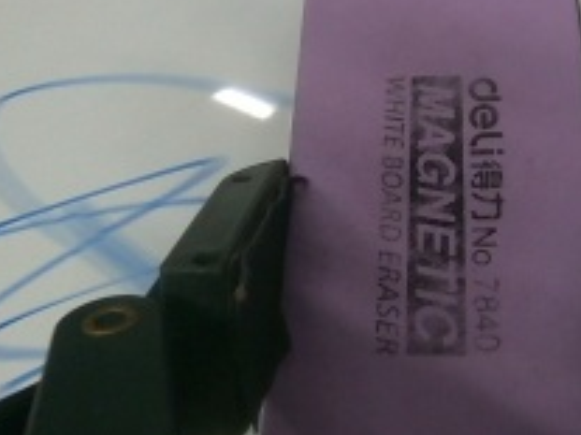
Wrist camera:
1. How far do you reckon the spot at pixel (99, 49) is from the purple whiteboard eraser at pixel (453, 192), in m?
about 0.115 metres
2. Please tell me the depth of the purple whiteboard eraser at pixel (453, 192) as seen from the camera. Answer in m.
about 0.084 metres
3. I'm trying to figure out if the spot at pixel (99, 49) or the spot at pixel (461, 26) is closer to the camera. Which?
the spot at pixel (461, 26)
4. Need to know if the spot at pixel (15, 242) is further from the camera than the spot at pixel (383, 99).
yes
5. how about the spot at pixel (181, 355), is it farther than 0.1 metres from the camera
no
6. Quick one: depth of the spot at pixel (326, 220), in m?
about 0.088 metres
